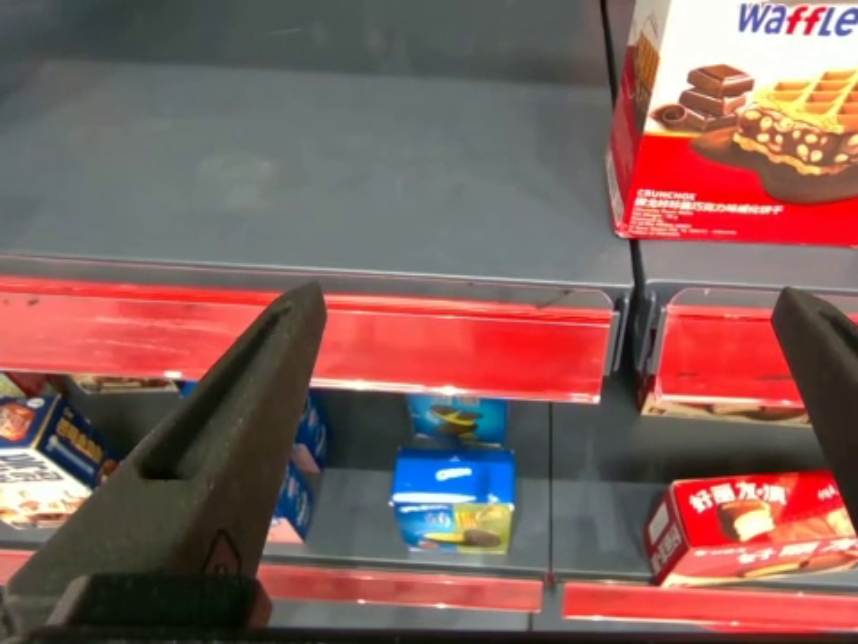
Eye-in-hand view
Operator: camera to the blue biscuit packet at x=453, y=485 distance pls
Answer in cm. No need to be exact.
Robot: Around 46 cm.
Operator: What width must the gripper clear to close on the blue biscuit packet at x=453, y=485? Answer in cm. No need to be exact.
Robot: 10 cm wide.
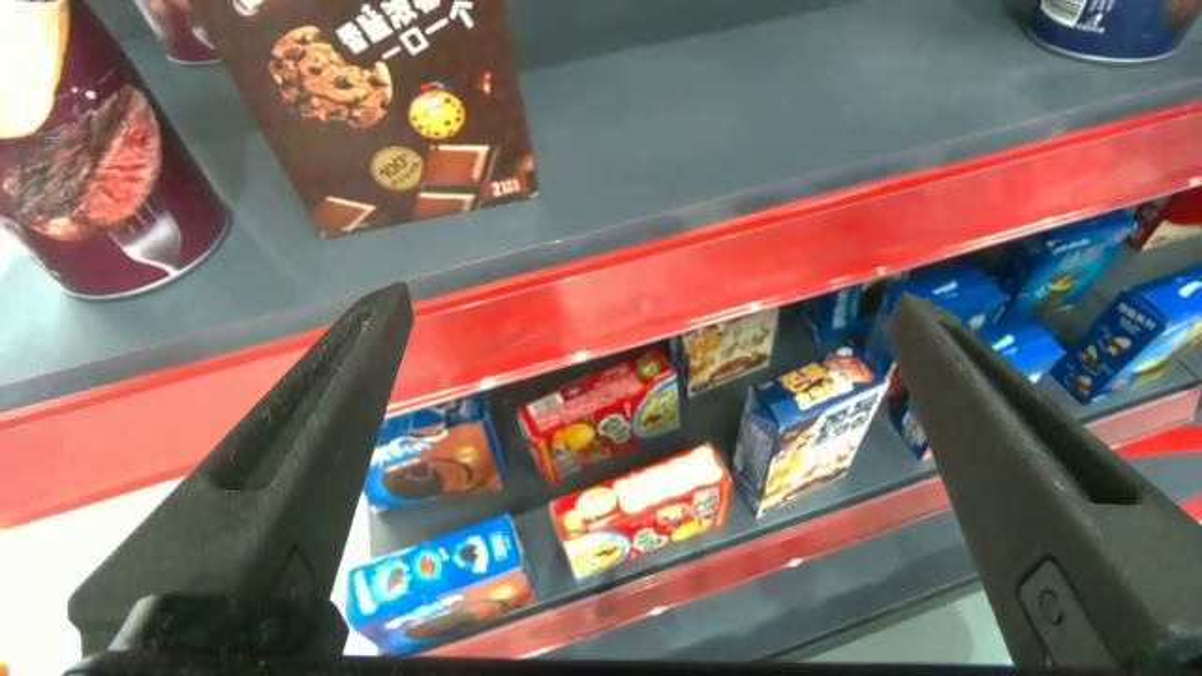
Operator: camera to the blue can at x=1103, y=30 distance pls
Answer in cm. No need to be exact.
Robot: Around 30 cm.
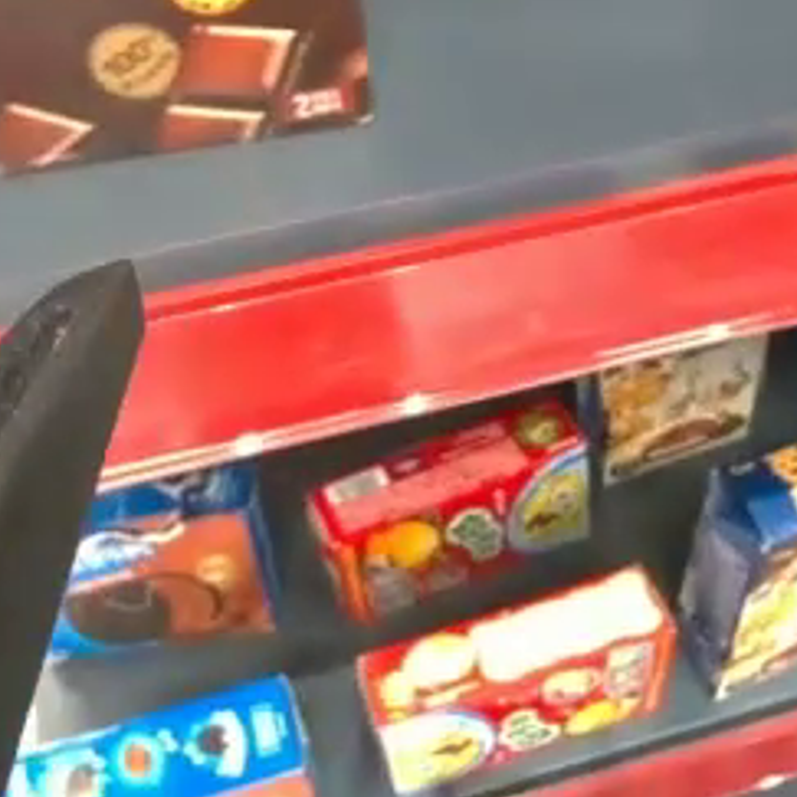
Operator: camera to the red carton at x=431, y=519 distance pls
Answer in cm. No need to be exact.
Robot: Around 60 cm.
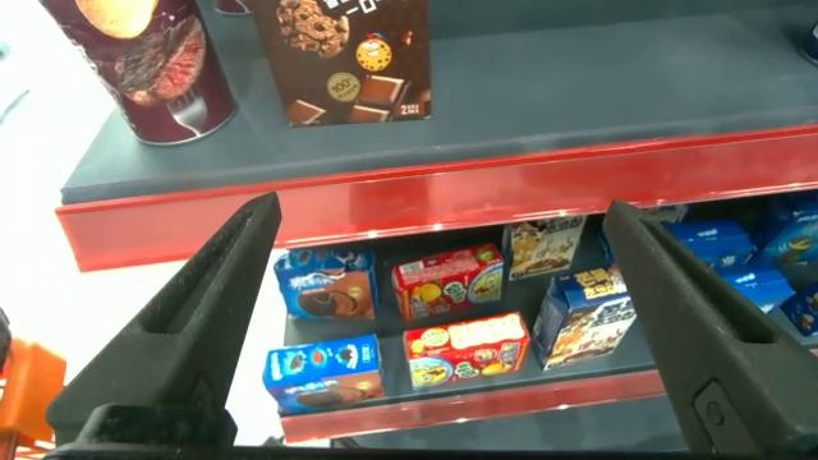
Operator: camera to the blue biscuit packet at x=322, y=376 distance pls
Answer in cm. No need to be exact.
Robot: Around 52 cm.
